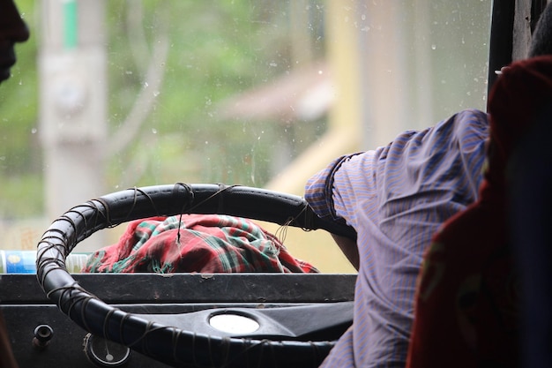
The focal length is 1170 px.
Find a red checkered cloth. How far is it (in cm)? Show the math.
Position in the image: (195, 248)
Edge pixels: (93, 253), (317, 269)
Span in pixels = √((317 − 93)² + (269 − 253)²) = 225 px
Real span ≈ 40.0 cm
Distance from the camera = focal length × real span ÷ span in pixels = 1170 × 40.0 ÷ 225 = 208.0 cm
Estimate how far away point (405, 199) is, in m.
1.520
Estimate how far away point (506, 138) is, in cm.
129.9
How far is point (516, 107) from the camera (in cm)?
130.2
